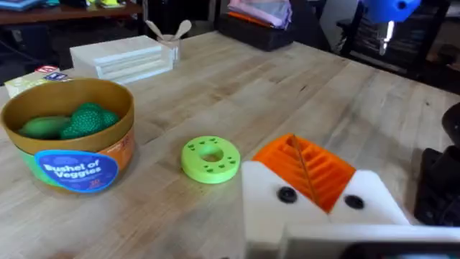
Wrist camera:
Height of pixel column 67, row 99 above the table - 0.073 meters.
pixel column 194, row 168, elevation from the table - 0.021 meters.
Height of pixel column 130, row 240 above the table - 0.000 meters.
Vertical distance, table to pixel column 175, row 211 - 0.000 meters.
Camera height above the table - 0.282 meters.
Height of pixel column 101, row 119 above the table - 0.097 meters.
